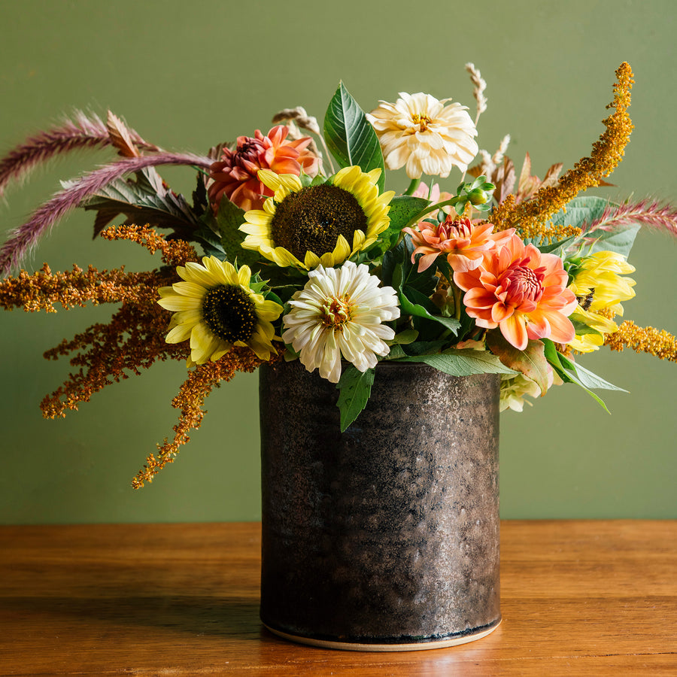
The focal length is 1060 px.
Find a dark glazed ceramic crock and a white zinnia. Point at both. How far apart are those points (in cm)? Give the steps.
Dark glazed ceramic crock: at (379, 510), depth ≈ 76.9 cm
White zinnia: at (341, 320), depth ≈ 70.6 cm
Offset in the image plane ≈ 14.0 cm
Depth offset = 76.9 - 70.6 = 6.3 cm
Total distance = √(offset in the image plane² + depth offset²) = √(14.0² + 6.3²) = 15.4 cm
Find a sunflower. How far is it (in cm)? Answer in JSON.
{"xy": [318, 219], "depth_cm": 74.9}
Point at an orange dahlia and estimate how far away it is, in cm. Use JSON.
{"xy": [520, 293], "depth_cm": 71.0}
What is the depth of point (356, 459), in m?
0.769
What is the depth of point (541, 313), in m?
0.723
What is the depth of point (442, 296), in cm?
78.6
